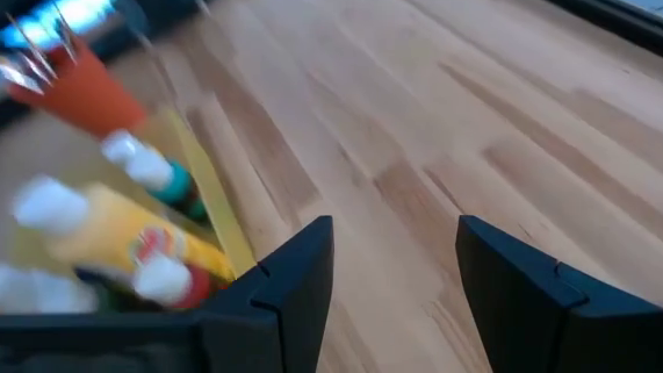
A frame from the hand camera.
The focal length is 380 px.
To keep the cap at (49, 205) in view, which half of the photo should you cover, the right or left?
Right

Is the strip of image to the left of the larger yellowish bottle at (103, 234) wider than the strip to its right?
No

